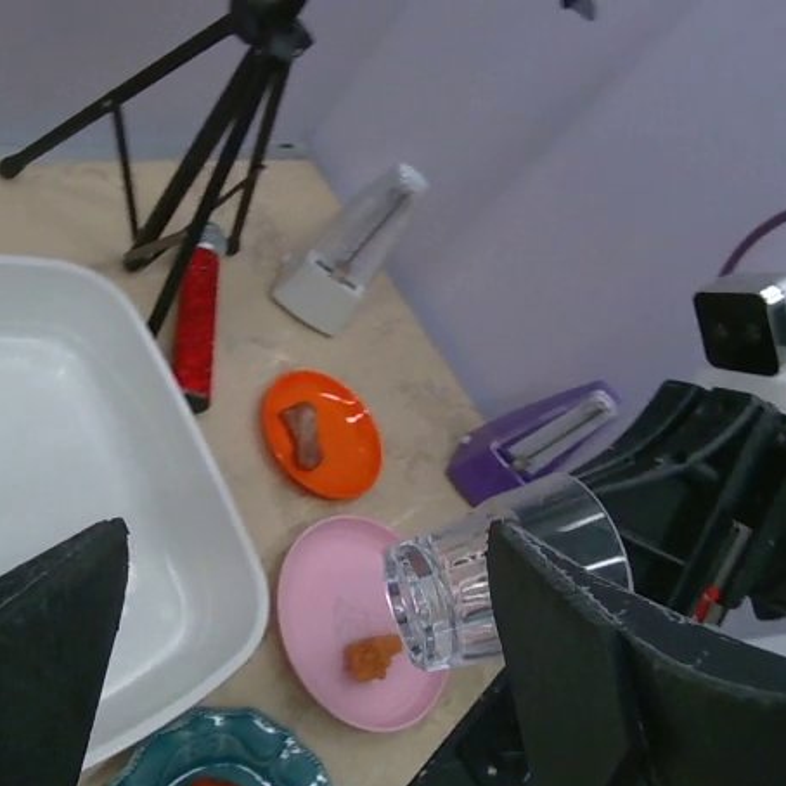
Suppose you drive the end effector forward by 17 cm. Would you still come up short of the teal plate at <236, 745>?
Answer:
No
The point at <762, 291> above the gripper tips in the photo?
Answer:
Yes.
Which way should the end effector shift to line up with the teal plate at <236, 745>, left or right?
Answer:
The lateral correction needed for the teal plate at <236, 745> is to the left.
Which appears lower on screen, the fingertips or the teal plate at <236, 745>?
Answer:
The teal plate at <236, 745> is lower in the picture.
